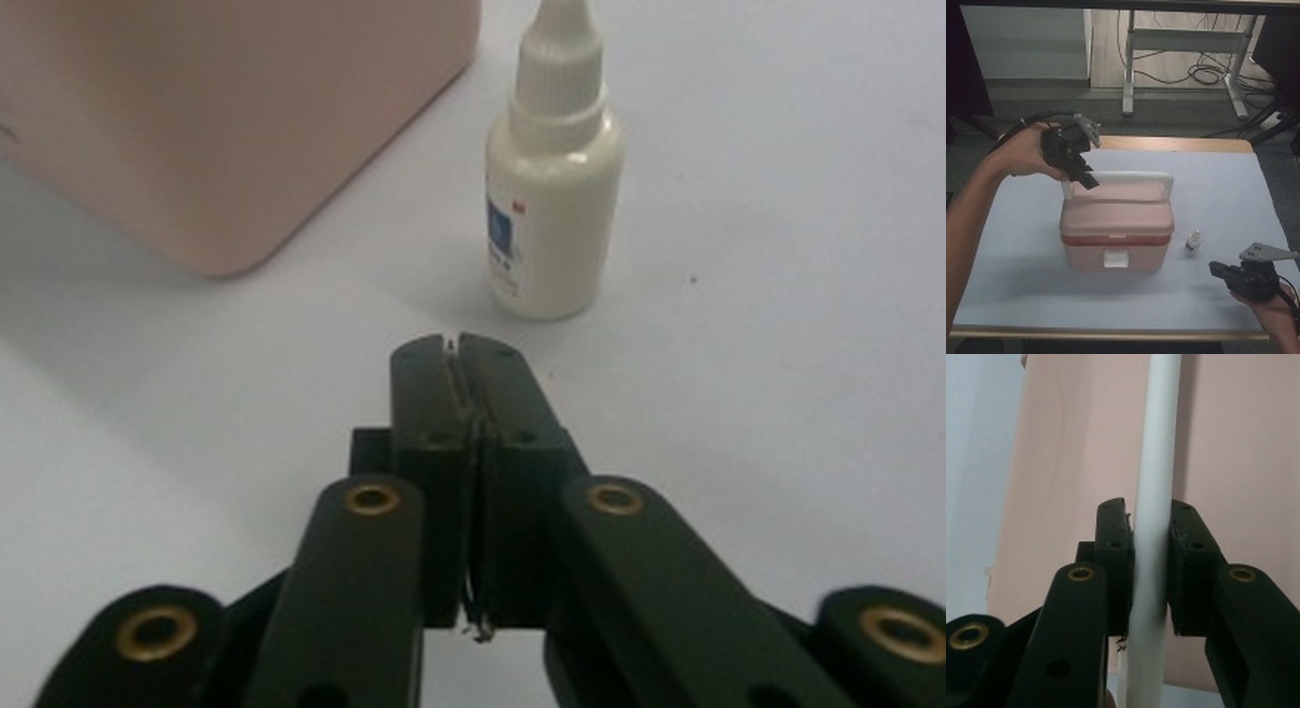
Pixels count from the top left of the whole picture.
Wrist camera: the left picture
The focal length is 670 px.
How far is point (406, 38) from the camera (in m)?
0.209
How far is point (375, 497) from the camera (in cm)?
7.3
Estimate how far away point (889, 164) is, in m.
0.198
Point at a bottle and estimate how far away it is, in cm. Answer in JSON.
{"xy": [550, 185], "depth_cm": 14.4}
